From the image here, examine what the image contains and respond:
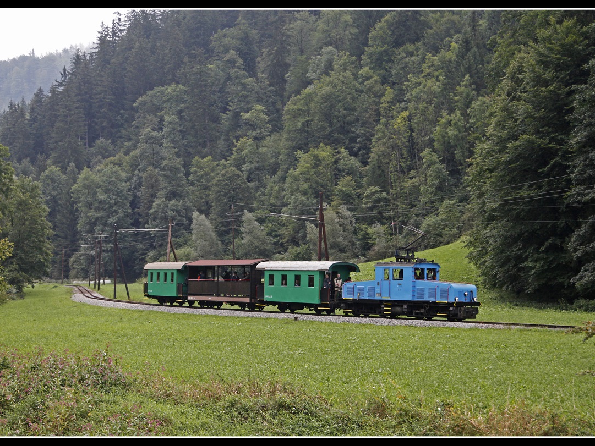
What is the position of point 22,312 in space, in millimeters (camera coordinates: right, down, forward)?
(-18761, 6093, 39690)

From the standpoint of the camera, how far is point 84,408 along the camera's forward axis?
12.5 metres

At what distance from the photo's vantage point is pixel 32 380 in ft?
47.1

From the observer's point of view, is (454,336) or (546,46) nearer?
(454,336)

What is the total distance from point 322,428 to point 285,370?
14.9 ft

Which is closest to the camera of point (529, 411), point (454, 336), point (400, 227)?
point (529, 411)

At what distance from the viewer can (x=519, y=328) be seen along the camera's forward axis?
73.2 ft

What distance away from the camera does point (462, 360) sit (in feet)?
53.3

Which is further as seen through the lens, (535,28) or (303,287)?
(535,28)

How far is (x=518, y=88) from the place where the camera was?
3963 cm

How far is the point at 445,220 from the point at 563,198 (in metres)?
33.0

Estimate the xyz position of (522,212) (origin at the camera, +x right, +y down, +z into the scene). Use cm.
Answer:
(1351, -66, 3455)

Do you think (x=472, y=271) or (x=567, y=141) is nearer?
(x=567, y=141)

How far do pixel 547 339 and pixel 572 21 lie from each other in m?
23.6

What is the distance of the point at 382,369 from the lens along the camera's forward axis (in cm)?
1528

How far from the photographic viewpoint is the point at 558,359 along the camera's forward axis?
52.1ft

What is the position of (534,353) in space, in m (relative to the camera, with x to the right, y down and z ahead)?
(6.93, 3.83, 16.82)

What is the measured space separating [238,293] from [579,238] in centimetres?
1982

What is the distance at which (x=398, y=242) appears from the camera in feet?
223

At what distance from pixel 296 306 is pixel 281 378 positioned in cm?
1862

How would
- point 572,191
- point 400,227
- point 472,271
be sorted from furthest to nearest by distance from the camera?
1. point 400,227
2. point 472,271
3. point 572,191

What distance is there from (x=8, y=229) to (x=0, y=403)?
53735 mm

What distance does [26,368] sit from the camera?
15.4 meters
